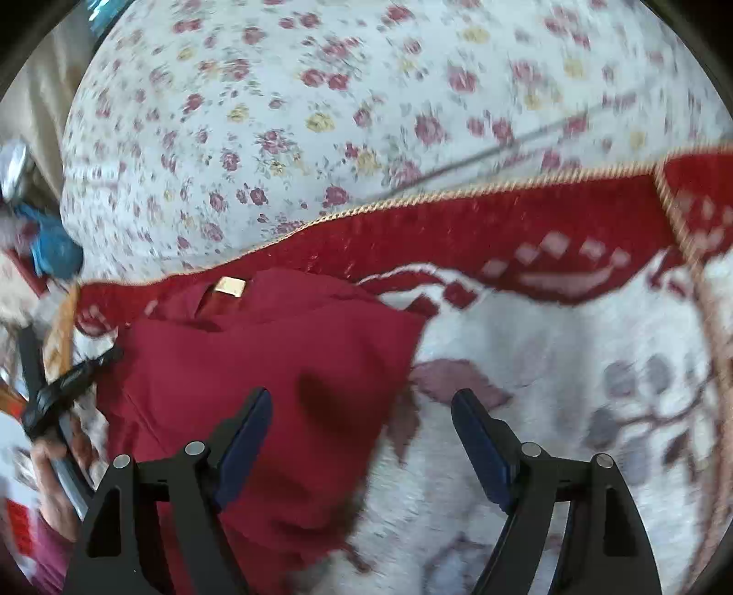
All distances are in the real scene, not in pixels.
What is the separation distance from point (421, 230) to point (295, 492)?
0.627ft

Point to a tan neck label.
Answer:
(230,286)

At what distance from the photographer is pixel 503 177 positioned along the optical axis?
202 mm

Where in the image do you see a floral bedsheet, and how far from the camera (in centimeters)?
(366,114), 21.0 centimeters

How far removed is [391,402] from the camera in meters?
0.132

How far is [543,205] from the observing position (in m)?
0.172

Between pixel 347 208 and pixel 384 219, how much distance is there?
2.28 inches

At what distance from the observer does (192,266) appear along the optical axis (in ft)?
1.287

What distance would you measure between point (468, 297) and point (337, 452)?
108mm

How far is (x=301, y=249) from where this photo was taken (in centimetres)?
25.3

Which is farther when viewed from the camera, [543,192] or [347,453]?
[543,192]

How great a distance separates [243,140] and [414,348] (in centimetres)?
28.6

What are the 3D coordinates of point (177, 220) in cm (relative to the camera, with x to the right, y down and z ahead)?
(-27.4, -14.2, 33.8)

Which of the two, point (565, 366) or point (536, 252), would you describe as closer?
point (565, 366)

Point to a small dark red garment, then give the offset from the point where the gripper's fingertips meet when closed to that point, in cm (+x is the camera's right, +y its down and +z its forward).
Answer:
(257, 366), offset (-6.6, -0.5, 3.5)

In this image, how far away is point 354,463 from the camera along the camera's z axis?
120mm

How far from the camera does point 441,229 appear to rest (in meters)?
0.195

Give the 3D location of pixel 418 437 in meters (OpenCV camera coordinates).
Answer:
(0.025, 0.054, 0.116)

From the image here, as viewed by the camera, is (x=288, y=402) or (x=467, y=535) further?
(x=288, y=402)

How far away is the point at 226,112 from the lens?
0.234m
